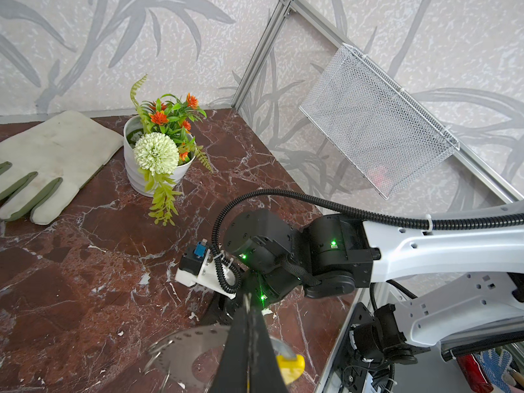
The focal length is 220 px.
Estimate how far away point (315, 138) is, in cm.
76.6
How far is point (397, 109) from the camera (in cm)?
57.5
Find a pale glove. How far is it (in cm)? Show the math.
Pixel: (39, 167)
Opposite edges: (8, 138), (64, 207)
Apparent size = √((64 − 8)² + (207 − 138)²) = 89 px
True size ≈ 15.5 cm
Distance from the camera = focal length × true size ÷ apparent size = 220 × 15.5 ÷ 89 = 38.3 cm
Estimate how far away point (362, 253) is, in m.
0.237
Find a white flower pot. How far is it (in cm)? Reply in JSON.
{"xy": [133, 124], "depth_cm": 41.2}
